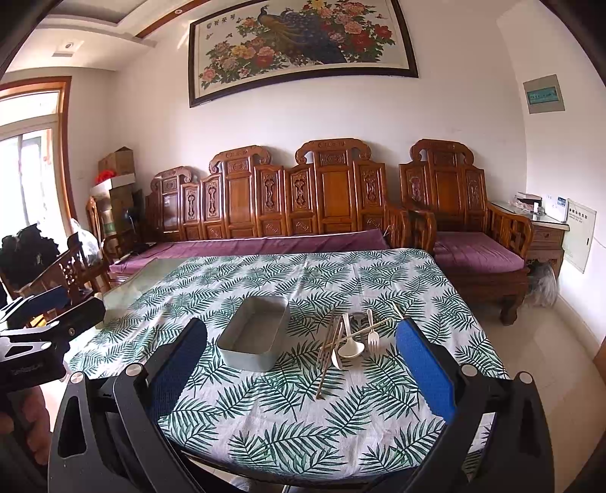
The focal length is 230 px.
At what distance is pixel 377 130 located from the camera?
1.394m

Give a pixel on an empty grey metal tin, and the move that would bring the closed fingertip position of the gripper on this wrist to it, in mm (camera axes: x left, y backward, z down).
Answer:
[255,334], offset (115, -412, 154)

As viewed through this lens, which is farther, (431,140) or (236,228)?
(236,228)

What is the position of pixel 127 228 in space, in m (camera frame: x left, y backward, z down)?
(1.574, -1.668, -0.249)

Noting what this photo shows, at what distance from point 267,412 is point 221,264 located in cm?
73.2

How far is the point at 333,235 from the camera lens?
1.513m

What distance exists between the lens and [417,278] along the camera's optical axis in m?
0.699

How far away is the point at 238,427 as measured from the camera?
305 millimetres

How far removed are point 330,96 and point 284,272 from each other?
1.319 meters

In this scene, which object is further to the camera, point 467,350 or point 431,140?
point 431,140

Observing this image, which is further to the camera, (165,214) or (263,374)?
(165,214)

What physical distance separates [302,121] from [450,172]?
1.115 metres

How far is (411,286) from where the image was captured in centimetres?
66.4

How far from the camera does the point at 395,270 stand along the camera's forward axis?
2.513ft

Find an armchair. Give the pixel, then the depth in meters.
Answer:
[466, 224], 1.354 meters

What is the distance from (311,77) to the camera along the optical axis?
4.285ft

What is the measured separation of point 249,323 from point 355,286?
33.7 cm

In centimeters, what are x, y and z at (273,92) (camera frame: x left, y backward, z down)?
(20.6, -140.9, -120.3)

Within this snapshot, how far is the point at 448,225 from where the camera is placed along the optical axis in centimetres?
139.1
